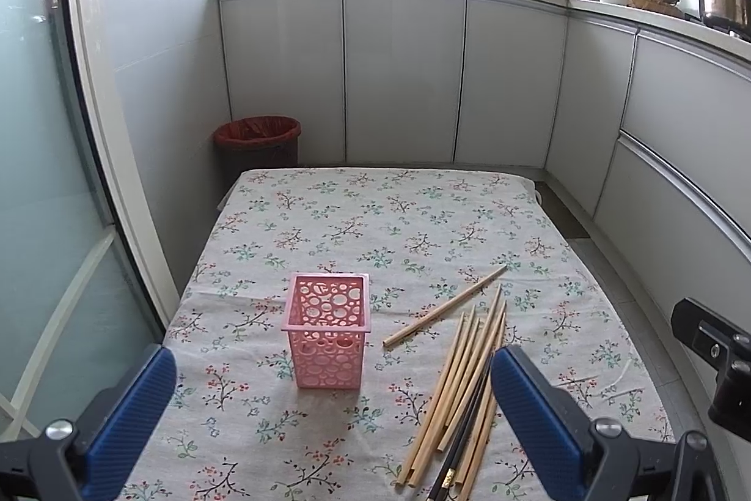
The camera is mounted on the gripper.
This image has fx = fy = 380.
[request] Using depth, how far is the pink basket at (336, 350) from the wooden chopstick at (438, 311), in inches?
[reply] 6.9in
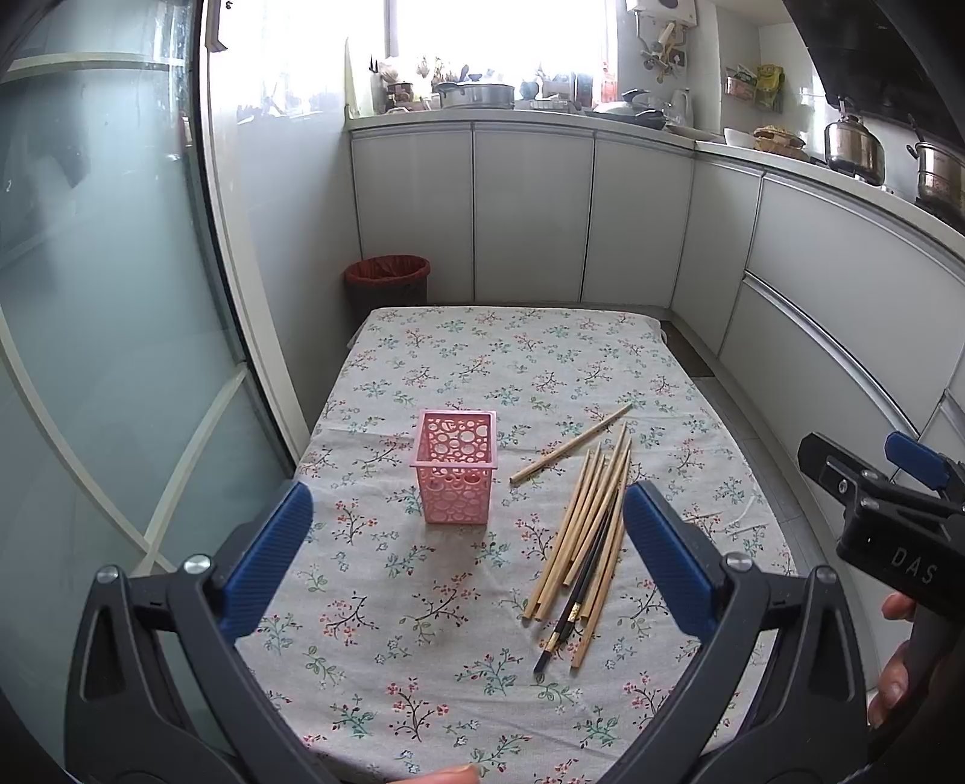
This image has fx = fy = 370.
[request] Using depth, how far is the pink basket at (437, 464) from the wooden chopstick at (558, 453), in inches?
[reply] 7.5in
